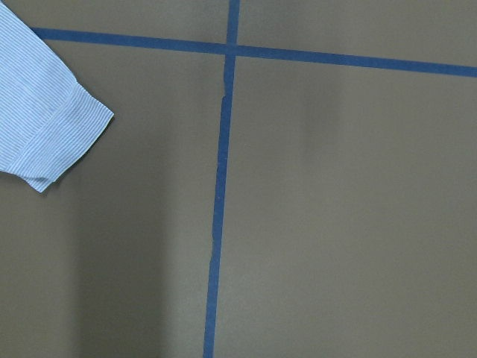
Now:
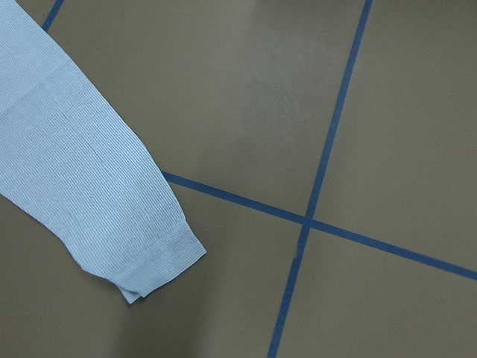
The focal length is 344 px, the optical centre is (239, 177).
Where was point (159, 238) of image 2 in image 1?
[52, 111]
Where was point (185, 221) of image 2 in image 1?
[78, 82]
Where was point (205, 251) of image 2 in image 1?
[112, 114]
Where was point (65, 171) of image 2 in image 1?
out of view
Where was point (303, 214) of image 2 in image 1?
[224, 41]
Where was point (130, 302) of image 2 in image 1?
[41, 190]
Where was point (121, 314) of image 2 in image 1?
[36, 206]
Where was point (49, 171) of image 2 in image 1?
out of view
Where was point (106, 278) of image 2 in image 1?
[1, 170]
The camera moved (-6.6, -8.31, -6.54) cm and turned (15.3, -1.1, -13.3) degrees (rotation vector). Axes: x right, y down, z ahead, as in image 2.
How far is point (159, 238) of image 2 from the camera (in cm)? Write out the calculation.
In image 1: (52, 111)
Lens distortion: small
Without the rotation = (52, 111) rotated by (-15.3, 1.1, 13.3) degrees = (75, 164)
Shift in x = 75 − 159 = -84 px
Pixels from centre = 75 − 239 = -164 px
Depth = (focal length × move right − pixels from centre × move ahead) ÷ shift = (344 × (-6.6) − (-164) × (-6.54)) ÷ (-84) = (-2270.4 − 1072.56) ÷ (-84) = -3342.96 ÷ (-84) = 39.8 cm
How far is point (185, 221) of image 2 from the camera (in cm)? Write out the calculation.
In image 1: (78, 82)
Lens distortion: small
Without the rotation = (78, 82) rotated by (-15.3, 1.1, 13.3) degrees = (108, 144)
Shift in x = 108 − 185 = -77 px
Pixels from centre = 108 − 239 = -131 px
Depth = (focal length × move right − pixels from centre × move ahead) ÷ shift = (344 × (-6.6) − (-131) × (-6.54)) ÷ (-77) = (-2270.4 − 856.74) ÷ (-77) = -3127.14 ÷ (-77) = 40.6 cm
